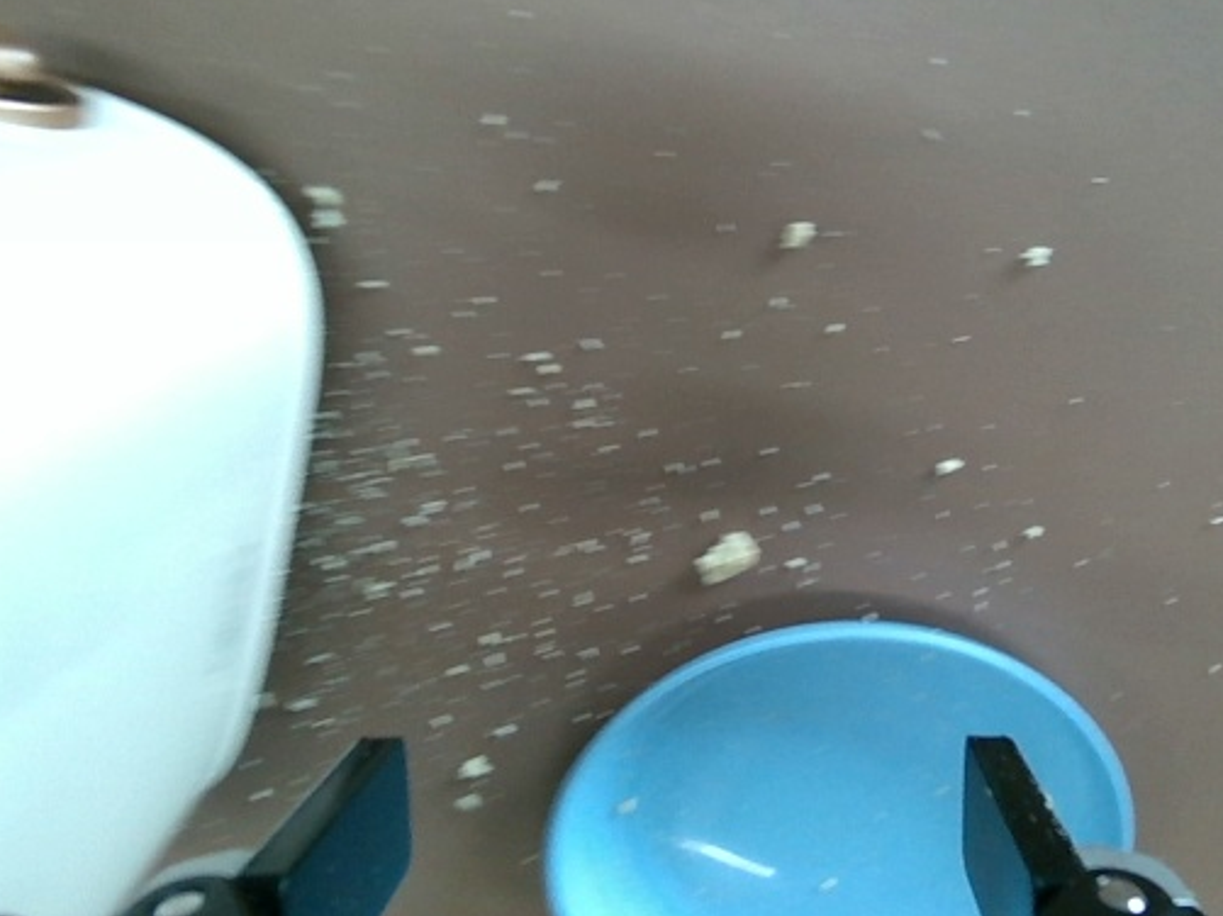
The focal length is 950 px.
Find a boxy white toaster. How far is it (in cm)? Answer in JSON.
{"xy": [105, 539], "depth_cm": 17.4}
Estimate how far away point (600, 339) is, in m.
0.273
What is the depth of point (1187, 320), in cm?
27.7
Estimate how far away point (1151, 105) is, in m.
0.254
